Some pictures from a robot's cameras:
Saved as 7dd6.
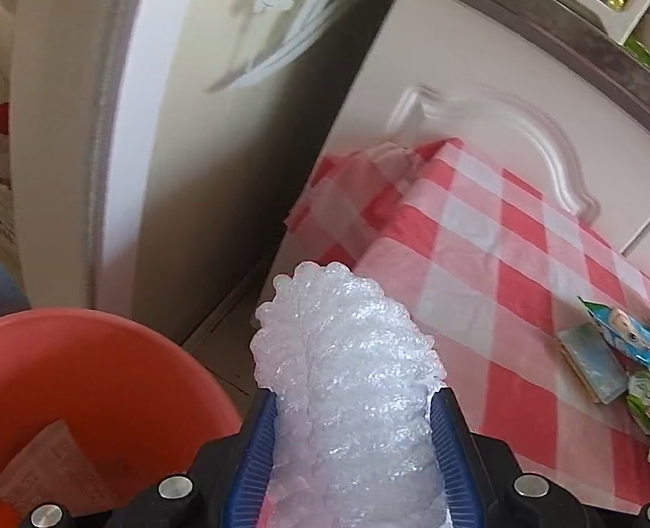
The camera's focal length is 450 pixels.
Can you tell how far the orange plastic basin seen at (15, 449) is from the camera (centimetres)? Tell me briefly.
Estimated at 28.0 cm.
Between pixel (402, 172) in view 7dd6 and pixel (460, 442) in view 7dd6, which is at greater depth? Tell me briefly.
Pixel (402, 172) in view 7dd6 is more distant.
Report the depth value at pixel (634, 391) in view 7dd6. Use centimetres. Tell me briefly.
Roughly 25.2 cm.
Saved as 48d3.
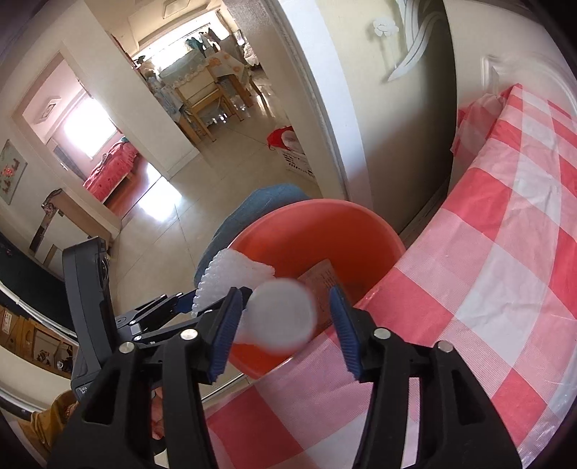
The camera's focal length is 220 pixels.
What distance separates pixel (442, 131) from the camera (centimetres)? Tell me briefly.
48.5 cm, roughly.
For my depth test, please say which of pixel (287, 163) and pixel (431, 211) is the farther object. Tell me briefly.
Pixel (287, 163).
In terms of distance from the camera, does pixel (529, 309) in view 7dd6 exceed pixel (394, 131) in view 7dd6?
No.
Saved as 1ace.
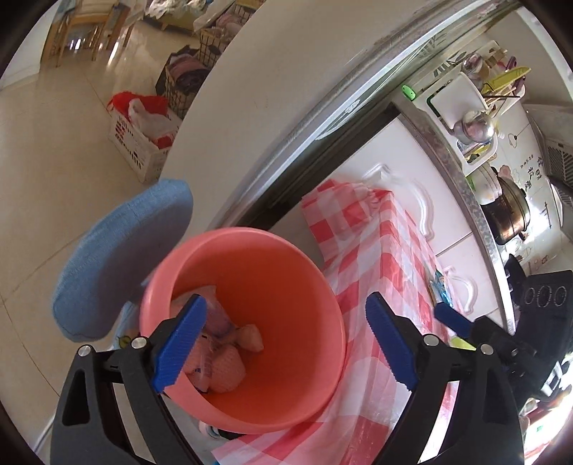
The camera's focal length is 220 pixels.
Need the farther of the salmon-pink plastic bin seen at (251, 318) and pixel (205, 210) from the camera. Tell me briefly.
The more distant is pixel (205, 210).
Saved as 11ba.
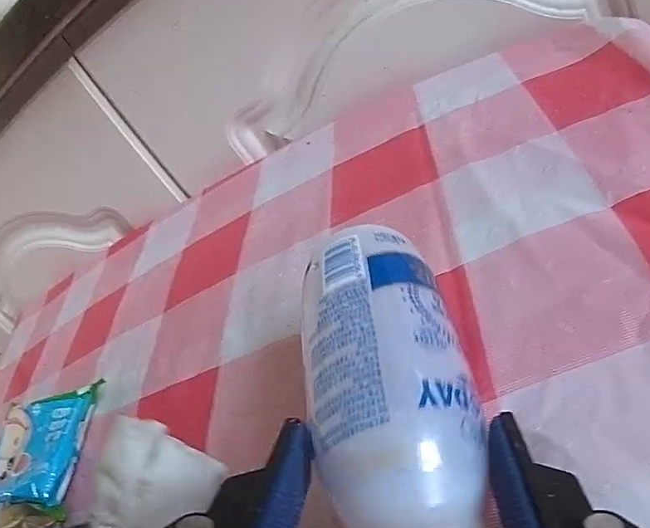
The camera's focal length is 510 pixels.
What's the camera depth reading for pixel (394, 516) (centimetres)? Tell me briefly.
Pixel (394, 516) sits about 8.7 cm away.
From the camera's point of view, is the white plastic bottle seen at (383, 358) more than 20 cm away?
No.
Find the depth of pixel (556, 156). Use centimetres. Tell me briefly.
It's roughly 18.2 cm from the lens.
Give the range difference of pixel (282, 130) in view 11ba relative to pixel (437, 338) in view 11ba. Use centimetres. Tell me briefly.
22.9 cm.
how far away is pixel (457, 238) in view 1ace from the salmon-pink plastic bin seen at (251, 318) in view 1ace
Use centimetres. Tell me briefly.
Straight line: 60.6 cm.
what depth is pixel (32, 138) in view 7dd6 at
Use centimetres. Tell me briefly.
Roughly 37.8 cm.
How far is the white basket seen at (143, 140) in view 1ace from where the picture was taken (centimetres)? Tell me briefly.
Approximately 61.8 cm.
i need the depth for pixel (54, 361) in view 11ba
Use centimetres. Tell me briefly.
Roughly 33.5 cm.
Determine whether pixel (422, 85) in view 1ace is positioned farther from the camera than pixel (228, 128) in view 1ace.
Yes.
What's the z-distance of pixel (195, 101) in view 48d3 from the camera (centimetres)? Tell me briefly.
About 165.3 cm from the camera.
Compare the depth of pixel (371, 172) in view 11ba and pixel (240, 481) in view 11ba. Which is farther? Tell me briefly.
Pixel (371, 172) in view 11ba is further away.
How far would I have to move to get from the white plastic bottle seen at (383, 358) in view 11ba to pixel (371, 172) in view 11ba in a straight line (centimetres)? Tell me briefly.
approx 15.7 cm
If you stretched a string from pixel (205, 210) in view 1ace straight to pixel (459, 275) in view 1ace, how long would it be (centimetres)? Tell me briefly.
I'd say 76.6 cm.
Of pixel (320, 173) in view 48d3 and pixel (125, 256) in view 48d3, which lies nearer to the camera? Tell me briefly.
pixel (320, 173) in view 48d3
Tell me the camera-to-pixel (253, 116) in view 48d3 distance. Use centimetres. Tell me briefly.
About 191.4 cm.
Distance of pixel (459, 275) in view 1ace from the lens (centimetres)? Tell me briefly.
About 55.9 cm from the camera.
